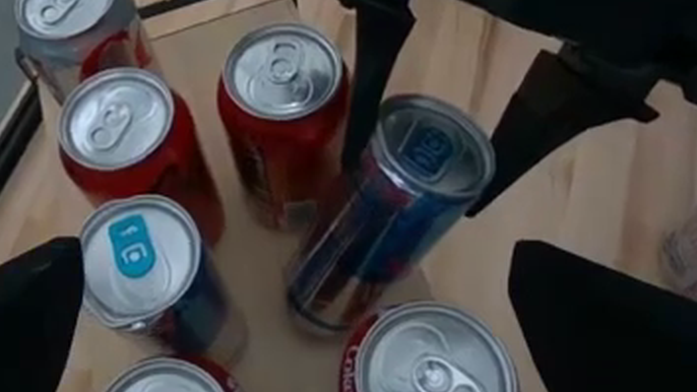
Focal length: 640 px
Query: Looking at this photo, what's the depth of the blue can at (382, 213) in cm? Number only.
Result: 26.9
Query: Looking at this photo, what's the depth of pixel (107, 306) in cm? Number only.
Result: 22.9
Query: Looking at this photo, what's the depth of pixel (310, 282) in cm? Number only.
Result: 32.8
